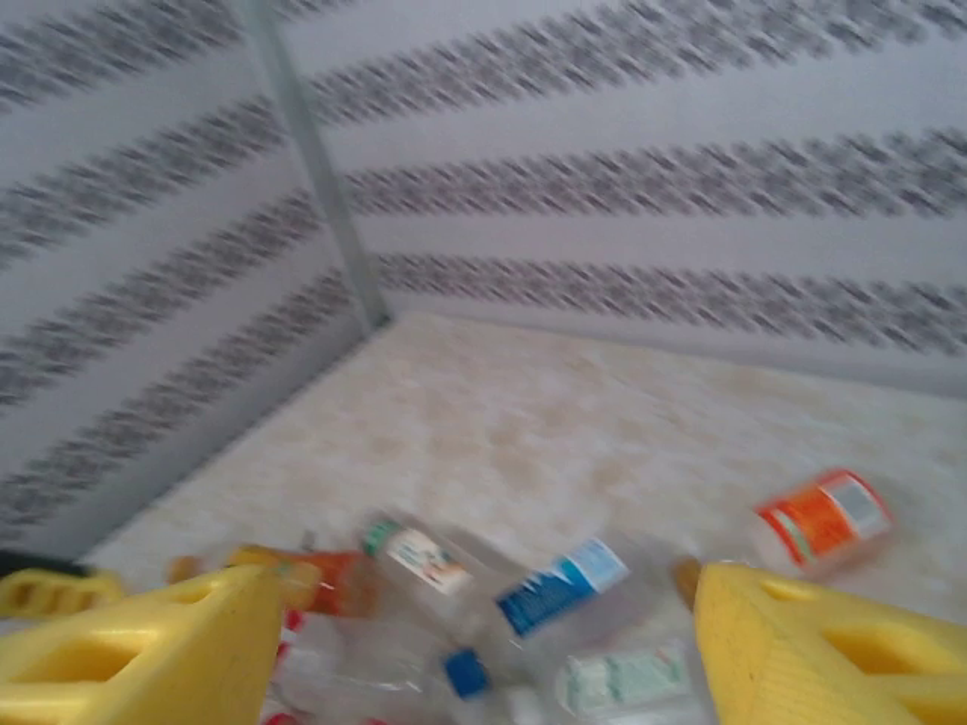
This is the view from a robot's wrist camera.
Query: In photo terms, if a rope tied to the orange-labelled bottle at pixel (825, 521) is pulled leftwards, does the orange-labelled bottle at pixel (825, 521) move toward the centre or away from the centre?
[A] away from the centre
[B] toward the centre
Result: [B] toward the centre
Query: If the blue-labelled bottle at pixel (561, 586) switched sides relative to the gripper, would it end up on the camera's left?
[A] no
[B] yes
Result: [B] yes
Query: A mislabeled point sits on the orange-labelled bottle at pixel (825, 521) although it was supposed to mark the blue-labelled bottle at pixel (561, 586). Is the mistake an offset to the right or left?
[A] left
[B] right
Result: [B] right
